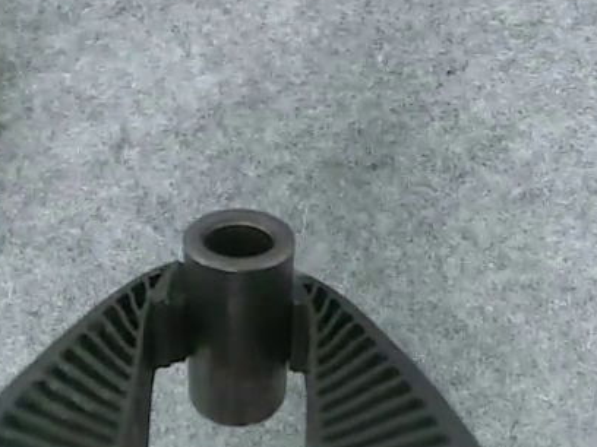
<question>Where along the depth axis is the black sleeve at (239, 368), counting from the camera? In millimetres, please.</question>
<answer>126 mm</answer>
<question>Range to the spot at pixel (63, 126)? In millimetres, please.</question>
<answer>277 mm</answer>
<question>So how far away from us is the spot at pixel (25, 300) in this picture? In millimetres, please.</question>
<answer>258 mm</answer>
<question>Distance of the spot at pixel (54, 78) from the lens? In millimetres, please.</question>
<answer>283 mm</answer>
